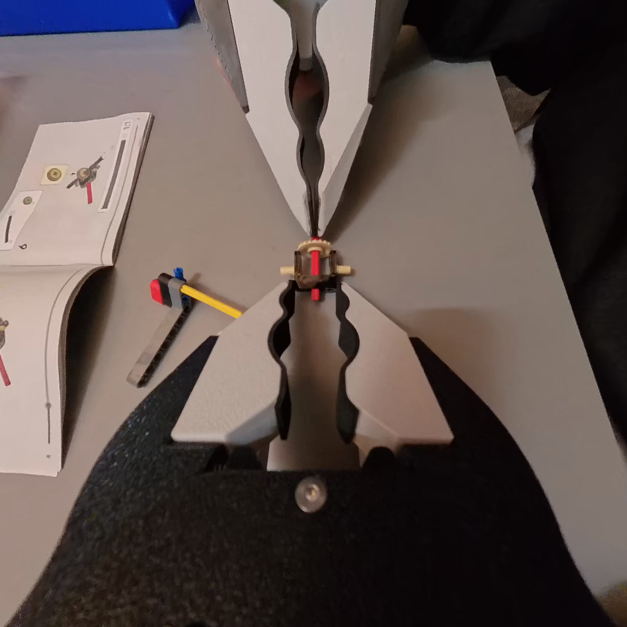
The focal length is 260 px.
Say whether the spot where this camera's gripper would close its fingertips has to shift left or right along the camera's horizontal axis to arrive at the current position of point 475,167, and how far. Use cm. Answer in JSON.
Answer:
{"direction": "right", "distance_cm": 10.6}

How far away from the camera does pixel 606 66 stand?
0.171m

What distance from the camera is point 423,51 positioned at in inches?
8.10

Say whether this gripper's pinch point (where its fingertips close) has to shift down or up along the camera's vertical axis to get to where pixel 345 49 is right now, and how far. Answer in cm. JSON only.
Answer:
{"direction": "up", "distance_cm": 10.1}

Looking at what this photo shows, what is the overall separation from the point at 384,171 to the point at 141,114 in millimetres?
204

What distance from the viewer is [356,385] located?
0.254ft

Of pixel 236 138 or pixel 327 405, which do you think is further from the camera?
pixel 236 138

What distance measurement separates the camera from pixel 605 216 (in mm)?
150

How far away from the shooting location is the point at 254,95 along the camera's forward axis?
121 millimetres

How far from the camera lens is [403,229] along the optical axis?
6.49 inches

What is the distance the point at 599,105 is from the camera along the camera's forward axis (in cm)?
16.7

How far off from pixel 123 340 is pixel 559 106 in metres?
0.344

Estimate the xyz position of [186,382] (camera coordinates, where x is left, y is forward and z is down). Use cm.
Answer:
(3.7, 7.8, 2.0)

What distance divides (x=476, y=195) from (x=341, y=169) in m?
0.094

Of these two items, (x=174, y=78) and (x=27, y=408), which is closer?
(x=27, y=408)

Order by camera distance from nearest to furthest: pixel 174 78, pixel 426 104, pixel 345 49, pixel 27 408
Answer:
pixel 345 49 → pixel 27 408 → pixel 426 104 → pixel 174 78

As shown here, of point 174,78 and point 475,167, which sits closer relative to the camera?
point 475,167

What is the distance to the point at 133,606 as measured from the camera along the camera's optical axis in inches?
1.49

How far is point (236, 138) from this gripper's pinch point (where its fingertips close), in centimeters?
14.2

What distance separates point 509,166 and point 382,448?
0.653 ft

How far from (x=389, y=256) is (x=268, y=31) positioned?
119mm

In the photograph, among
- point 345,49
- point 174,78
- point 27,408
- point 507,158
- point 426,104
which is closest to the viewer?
point 345,49

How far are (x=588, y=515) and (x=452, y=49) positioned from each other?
291 millimetres

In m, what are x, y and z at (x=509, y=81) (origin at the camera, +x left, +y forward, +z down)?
(-0.171, 0.229, -0.202)

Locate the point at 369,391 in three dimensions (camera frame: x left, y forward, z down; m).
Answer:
(-0.016, 0.076, 0.022)

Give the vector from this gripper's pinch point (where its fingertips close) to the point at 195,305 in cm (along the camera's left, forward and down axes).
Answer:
(7.5, 1.4, 0.9)

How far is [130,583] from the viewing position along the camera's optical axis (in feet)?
0.131
